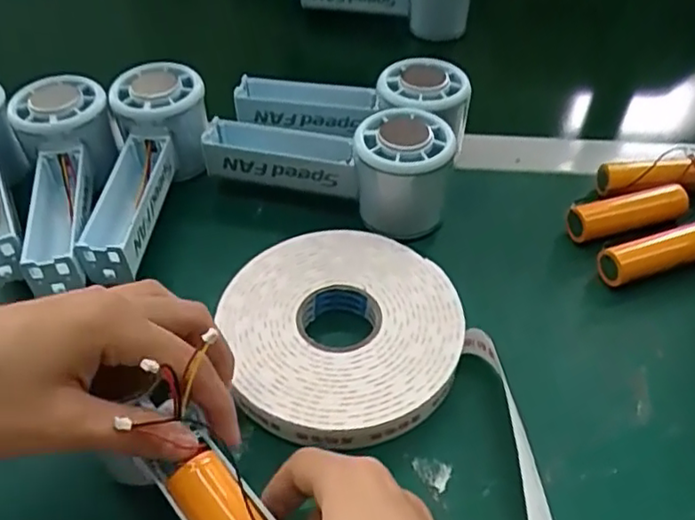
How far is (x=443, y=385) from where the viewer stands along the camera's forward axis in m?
0.303

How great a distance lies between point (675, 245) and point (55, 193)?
374 mm

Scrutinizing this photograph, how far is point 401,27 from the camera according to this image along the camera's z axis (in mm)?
604

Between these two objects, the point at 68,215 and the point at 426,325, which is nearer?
the point at 426,325

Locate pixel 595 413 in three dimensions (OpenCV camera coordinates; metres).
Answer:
(0.120, 0.074, 0.309)

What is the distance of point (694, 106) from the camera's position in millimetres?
775

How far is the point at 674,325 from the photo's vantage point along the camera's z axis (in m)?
0.348

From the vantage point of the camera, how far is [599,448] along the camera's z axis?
0.975 ft

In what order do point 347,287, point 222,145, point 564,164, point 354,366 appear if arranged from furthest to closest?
1. point 564,164
2. point 222,145
3. point 347,287
4. point 354,366

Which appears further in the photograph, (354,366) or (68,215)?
(68,215)

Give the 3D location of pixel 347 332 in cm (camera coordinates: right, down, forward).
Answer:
(0.0, 3.9, 34.8)

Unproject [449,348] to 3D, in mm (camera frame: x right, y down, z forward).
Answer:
(50, 43, 314)

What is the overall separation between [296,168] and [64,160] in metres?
0.141

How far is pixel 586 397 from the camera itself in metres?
0.315

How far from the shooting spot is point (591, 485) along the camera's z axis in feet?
0.933

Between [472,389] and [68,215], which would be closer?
[472,389]

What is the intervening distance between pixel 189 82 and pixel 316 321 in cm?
18.7

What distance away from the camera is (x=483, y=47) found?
0.639 metres

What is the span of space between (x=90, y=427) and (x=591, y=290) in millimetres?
272

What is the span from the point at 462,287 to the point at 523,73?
0.435 m

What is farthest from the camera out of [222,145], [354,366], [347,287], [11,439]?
[222,145]

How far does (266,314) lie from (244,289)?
21 millimetres

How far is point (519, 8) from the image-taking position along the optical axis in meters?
0.618
